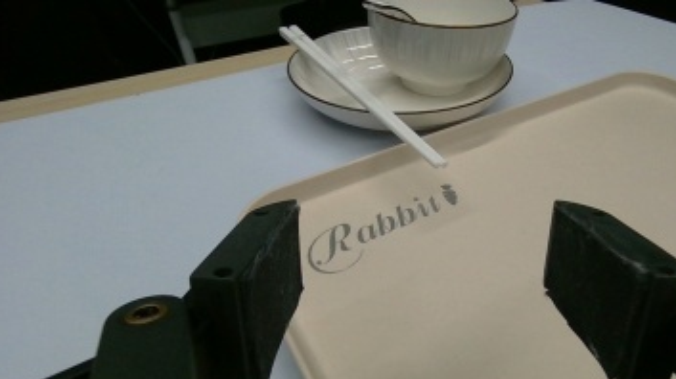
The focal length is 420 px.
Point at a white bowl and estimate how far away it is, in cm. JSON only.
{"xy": [441, 50], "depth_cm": 28.9}
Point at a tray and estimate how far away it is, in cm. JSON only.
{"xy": [452, 372], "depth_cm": 17.2}
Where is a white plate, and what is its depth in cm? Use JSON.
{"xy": [374, 75], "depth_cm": 37.3}
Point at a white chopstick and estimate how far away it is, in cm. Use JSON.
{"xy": [292, 33], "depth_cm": 35.9}
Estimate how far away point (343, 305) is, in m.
0.193
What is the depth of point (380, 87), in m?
0.356
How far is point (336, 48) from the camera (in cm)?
38.5
